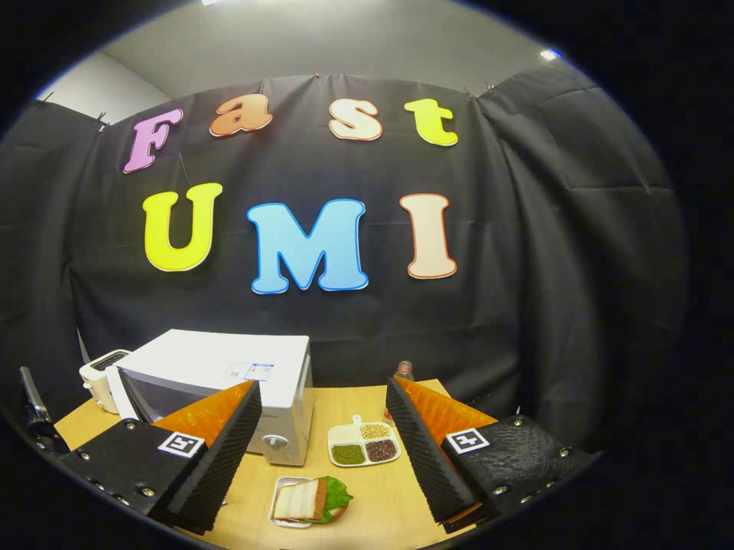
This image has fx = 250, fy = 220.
Operator: How much is the distance from the spot at pixel (404,299) to the spot at pixel (308,115) (mm)?
Robot: 764
Operator: Which is further off, the spot at pixel (404,299) or the spot at pixel (301,409)?
Robot: spot at pixel (404,299)
Operator: How much distance separates the camera from the spot at pixel (143,317) (mm)?
Robot: 553
Operator: From this vantage point, how far off is the spot at pixel (308,115) (mm)?
Robot: 648
Operator: Can you tell how far the spot at pixel (261,327) is from the camera (mm)?
Robot: 675
Operator: Camera distance of the spot at pixel (350,257) (mm)?
Robot: 719
Operator: Can you tell how far the spot at pixel (251,268) is from the camera (mm)?
Robot: 657
